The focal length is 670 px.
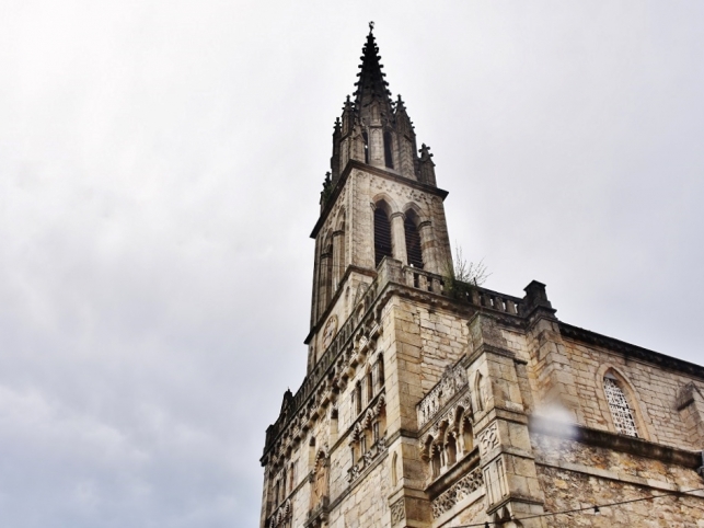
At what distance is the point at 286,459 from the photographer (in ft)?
82.3

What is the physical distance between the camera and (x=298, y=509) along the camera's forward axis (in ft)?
72.8

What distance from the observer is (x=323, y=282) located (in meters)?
30.1

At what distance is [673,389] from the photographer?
2105 cm

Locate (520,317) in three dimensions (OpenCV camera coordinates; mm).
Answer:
(5084, 1599, 20112)

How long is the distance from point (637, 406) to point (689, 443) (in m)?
1.98

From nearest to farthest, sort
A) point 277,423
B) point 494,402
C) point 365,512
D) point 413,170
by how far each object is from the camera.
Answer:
point 494,402 < point 365,512 < point 277,423 < point 413,170

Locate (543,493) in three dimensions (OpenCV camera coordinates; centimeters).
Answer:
(354, 424, 1233)

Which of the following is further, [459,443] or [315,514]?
[315,514]

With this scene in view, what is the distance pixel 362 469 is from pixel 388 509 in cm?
247

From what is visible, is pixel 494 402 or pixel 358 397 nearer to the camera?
pixel 494 402

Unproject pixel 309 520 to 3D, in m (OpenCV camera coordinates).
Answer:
(-1.29, 7.75, 20.18)

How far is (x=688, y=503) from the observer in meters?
13.9

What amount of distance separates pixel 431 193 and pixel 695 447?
16.1 m

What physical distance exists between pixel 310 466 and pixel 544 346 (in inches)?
342

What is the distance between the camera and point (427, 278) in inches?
784

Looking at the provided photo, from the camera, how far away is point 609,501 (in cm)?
1297

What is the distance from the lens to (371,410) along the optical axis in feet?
60.2

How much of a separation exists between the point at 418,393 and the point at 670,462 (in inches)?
232

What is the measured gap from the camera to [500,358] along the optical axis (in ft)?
45.1

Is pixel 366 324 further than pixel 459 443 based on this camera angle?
Yes

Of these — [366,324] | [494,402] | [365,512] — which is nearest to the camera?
[494,402]

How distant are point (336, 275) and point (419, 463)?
539 inches
